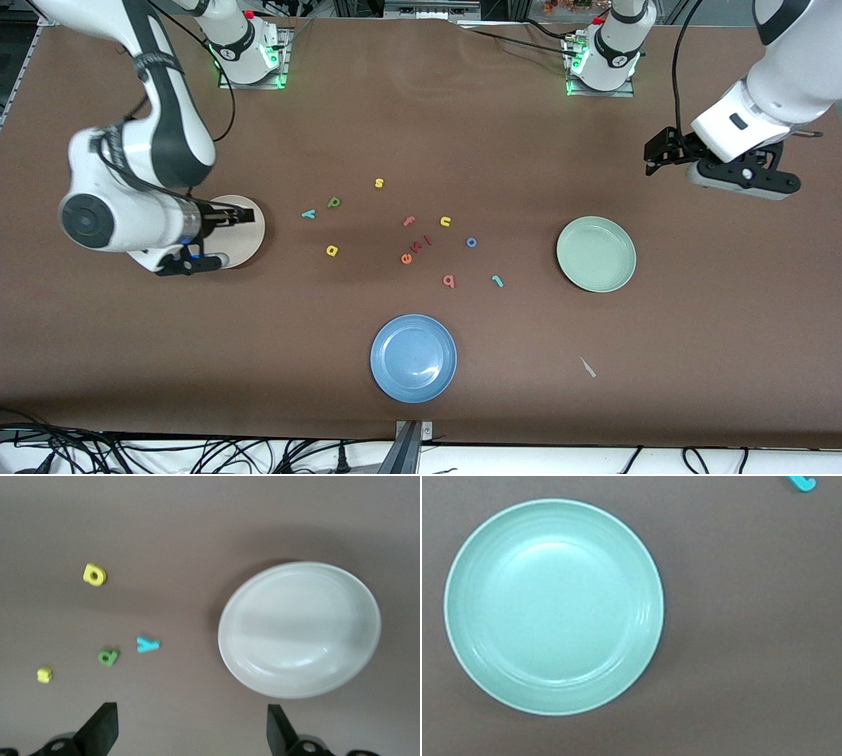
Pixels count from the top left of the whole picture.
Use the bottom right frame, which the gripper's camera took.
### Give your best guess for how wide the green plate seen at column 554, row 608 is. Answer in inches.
Close to 7.8 inches.

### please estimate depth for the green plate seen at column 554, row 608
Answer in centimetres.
It's roughly 55.1 centimetres from the lens.

